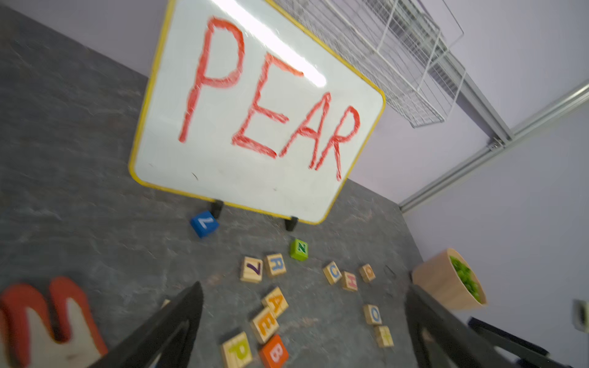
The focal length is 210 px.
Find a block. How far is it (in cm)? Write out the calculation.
Location: (236, 351)
Edge pixels: (221, 354), (249, 347)
Span in the image = sqrt((249 - 221)**2 + (354 - 347)**2) = 29 px
True span ~ 3.4 cm
Distance = focal length * true span / span in the image = 210 * 3.4 / 29 = 24.6 cm
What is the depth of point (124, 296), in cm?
23.2
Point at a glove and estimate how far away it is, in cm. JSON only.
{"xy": [52, 351], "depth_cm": 17.0}
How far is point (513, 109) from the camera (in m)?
0.61
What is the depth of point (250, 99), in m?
0.30
